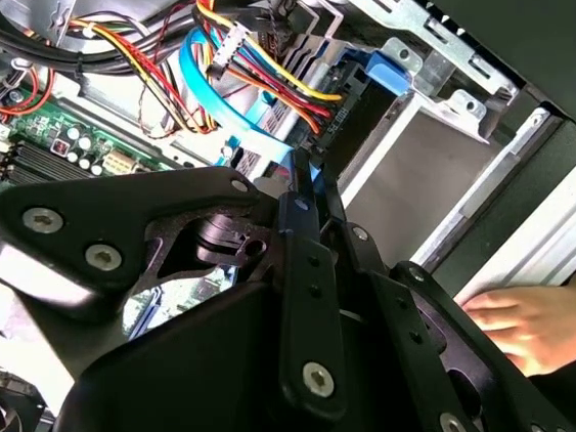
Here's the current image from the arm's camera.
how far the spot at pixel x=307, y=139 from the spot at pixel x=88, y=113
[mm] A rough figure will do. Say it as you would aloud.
One hundred ninety-six millimetres.

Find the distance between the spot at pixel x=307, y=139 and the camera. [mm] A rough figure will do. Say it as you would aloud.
One hundred sixty-eight millimetres.

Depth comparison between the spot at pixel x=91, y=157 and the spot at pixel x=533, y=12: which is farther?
The spot at pixel x=91, y=157.

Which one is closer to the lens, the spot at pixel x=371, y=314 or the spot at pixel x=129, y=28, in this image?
The spot at pixel x=371, y=314.

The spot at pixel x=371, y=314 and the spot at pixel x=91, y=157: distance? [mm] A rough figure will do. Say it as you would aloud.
Two hundred sixty-one millimetres.

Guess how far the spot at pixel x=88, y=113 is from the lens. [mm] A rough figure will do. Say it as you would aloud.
Two hundred eighty-five millimetres.

